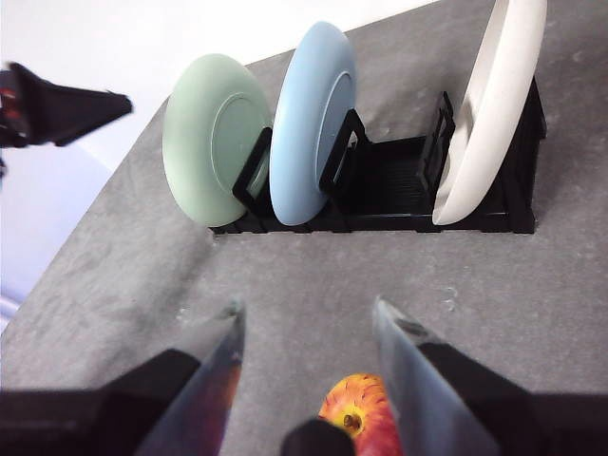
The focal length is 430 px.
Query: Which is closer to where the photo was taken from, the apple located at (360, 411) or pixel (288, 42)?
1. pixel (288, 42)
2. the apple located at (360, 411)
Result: 2.
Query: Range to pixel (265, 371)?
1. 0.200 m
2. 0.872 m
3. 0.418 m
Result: 3.
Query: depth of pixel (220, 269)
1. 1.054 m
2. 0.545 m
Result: 2.
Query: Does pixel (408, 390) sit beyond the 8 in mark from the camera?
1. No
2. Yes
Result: 1.
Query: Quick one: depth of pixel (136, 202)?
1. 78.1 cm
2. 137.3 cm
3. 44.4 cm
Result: 1.
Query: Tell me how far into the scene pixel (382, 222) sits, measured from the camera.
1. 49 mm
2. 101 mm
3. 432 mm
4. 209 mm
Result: 3.
